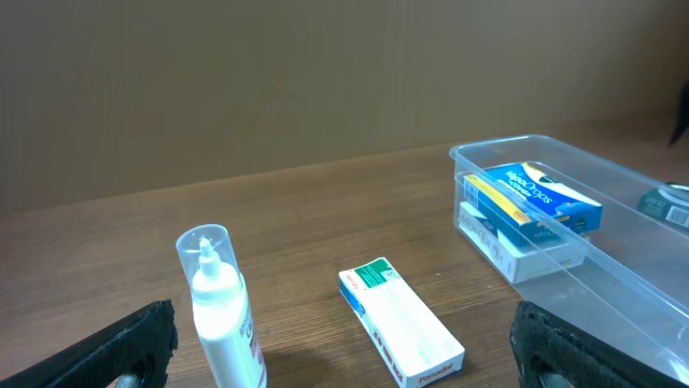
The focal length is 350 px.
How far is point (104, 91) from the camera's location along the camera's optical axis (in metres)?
0.501

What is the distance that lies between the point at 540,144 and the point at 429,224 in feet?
0.529

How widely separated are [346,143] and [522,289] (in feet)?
1.287

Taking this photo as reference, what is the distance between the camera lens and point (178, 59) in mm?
506

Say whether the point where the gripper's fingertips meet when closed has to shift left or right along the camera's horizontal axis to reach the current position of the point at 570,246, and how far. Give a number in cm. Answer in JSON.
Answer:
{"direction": "right", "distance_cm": 16.4}

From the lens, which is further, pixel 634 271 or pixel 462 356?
pixel 634 271

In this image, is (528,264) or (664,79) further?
(664,79)

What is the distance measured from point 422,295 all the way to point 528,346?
0.865 feet

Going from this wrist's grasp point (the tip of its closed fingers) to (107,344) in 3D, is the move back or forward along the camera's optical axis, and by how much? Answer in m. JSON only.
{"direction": "back", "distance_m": 0.026}

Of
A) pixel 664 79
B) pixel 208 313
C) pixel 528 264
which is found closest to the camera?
pixel 208 313

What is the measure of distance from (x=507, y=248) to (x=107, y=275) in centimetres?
44.3

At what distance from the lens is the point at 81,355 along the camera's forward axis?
0.212 feet

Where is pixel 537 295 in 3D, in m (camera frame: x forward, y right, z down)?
(0.321, 0.179, 0.093)

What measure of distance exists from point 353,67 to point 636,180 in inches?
16.27

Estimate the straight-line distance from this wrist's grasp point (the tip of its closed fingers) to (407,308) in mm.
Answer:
205

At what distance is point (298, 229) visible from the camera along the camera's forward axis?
1.501 ft

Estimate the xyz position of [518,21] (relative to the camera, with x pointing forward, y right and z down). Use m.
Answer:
(0.614, 0.308, -0.308)

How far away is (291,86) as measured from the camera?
56.6cm

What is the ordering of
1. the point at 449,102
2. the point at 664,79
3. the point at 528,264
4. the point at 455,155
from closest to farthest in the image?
the point at 528,264 → the point at 455,155 → the point at 449,102 → the point at 664,79

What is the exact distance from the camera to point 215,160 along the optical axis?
58.9cm

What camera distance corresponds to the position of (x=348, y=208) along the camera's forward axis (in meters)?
0.495

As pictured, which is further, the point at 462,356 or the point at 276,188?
the point at 276,188

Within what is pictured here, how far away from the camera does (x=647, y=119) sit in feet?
2.441

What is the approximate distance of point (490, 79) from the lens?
2.142 ft

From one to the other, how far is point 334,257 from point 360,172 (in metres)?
0.220

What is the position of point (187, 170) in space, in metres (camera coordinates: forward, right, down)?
(0.585, -0.263, -0.041)

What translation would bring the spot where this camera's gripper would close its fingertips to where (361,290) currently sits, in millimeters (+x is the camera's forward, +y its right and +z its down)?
(218, 16, 51)
